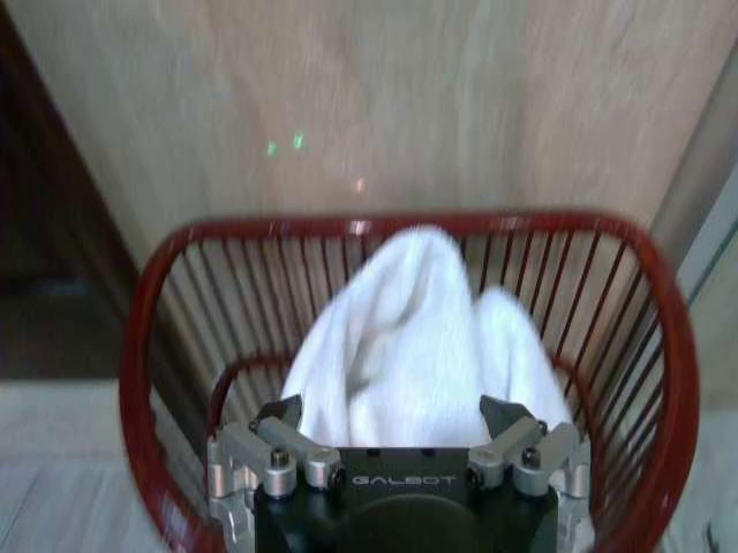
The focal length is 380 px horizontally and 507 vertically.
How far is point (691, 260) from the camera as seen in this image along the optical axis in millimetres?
302

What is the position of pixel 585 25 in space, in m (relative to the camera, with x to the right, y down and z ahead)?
(0.143, -0.130, 0.249)

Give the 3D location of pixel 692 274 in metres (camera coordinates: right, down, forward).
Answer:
(0.266, -0.005, 0.307)

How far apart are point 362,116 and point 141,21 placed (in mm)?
166

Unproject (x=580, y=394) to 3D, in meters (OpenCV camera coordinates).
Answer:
(0.211, 0.084, 0.375)

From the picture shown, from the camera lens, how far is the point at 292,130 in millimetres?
300

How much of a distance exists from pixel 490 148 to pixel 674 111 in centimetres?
13.2

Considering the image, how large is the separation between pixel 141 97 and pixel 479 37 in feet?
0.858

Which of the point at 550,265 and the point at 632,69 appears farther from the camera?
the point at 550,265

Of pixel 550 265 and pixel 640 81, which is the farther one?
pixel 550 265

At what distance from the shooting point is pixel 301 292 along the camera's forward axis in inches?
14.68

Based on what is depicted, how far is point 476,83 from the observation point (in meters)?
0.272

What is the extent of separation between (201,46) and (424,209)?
0.198m

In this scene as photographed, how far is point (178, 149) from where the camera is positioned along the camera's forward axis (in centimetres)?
31.7

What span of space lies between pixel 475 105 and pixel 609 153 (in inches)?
4.46

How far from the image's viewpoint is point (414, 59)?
26.7cm

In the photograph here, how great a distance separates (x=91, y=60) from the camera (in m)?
0.285

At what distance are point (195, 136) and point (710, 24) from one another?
1.238 ft

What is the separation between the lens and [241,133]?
1.002ft

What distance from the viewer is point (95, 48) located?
0.280 meters
